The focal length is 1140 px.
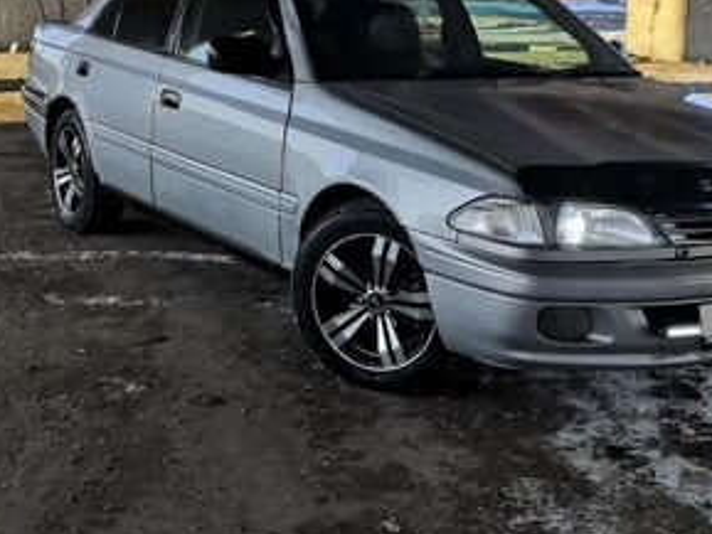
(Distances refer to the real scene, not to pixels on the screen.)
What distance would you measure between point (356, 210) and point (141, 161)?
177cm

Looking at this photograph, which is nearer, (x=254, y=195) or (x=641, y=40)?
(x=254, y=195)

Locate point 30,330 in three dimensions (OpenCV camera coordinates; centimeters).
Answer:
(-139, 27, 489)

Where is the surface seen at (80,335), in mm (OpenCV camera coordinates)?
(-1166, 290, 4840)

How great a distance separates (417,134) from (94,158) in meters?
2.65

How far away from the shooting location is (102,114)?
5880 mm

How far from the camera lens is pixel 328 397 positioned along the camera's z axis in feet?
13.8

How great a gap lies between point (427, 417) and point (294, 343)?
3.06 ft

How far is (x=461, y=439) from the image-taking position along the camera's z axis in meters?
3.88

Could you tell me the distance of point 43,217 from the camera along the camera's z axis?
23.0 feet

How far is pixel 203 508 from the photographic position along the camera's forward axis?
3.36m

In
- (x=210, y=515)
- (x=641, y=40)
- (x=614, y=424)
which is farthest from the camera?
(x=641, y=40)

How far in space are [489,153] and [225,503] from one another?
1397mm

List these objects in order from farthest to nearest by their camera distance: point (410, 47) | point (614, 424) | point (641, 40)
point (641, 40) → point (410, 47) → point (614, 424)

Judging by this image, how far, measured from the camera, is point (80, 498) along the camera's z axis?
3.41 meters

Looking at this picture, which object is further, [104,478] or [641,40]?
[641,40]

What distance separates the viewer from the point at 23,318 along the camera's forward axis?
16.6 ft

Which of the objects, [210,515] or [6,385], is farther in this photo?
[6,385]

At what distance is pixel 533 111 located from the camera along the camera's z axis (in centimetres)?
425

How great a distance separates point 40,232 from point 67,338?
6.51 feet

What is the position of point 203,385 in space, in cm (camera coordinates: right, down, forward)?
(-58, 45, 432)

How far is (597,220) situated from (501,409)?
894 millimetres

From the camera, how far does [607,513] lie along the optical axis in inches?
132
